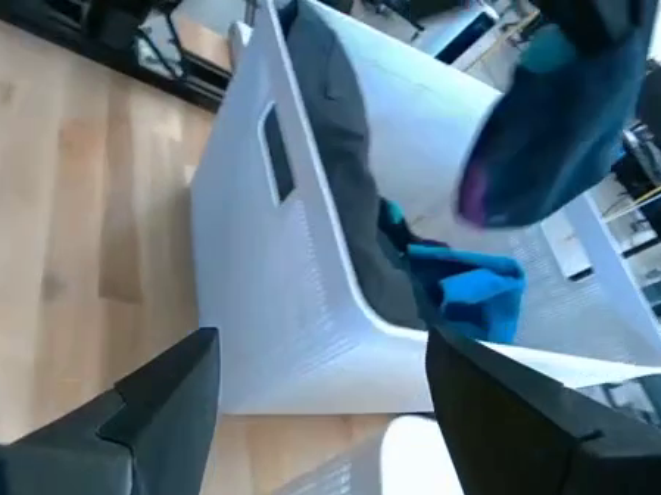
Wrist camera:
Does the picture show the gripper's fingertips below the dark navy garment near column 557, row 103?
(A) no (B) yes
(B)
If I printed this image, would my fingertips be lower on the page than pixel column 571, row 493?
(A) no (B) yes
(A)
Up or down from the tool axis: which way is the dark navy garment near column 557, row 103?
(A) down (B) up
(B)
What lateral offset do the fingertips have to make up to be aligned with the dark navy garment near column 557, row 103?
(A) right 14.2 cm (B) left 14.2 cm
(A)
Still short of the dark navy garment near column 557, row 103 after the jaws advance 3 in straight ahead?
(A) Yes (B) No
(A)
